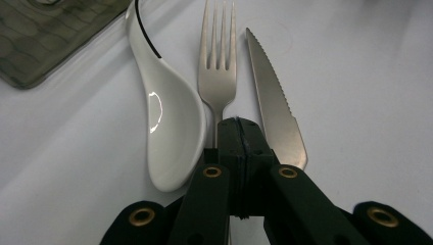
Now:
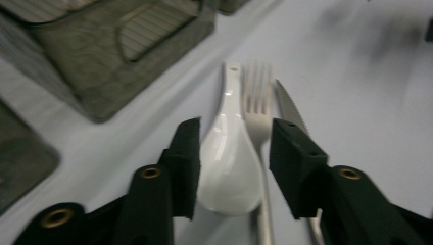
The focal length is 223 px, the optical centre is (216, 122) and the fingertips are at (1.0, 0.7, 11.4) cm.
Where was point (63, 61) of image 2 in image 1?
out of view
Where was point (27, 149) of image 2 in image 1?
out of view
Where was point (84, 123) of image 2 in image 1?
[4, 89]
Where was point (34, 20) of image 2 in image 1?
out of view
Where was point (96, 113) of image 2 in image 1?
[19, 78]
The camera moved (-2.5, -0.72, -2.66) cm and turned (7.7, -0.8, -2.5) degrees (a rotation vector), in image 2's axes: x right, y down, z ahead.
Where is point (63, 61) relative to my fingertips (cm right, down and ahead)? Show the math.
In image 1: out of view, so can't triangulate
Depth by eye ≈ 11.1 cm
Right of the camera = (x − centre x) × depth / focal length = (63 − 216) × 11.1 / 223 = -7.6 cm
Down from the camera = (y − centre y) × depth / focal length = (61 − 122) × 11.1 / 223 = -3.0 cm
From the fingertips = (right, down, depth) − fingertips = (-7.6, -3.0, 11.1) − (1.0, 0.7, 11.4) = (-8.6, -3.7, -0.3) cm
Between the fingers? no
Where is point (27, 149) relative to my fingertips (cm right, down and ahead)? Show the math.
In image 1: out of view, so can't triangulate
Depth by eye ≈ 11.4 cm
Right of the camera = (x − centre x) × depth / focal length = (27 − 216) × 11.4 / 223 = -9.7 cm
Down from the camera = (y − centre y) × depth / focal length = (149 − 122) × 11.4 / 223 = 1.4 cm
From the fingertips = (right, down, depth) − fingertips = (-9.7, 1.4, 11.4) − (1.0, 0.7, 11.4) = (-10.7, 0.7, 0.0) cm
Between the fingers? no
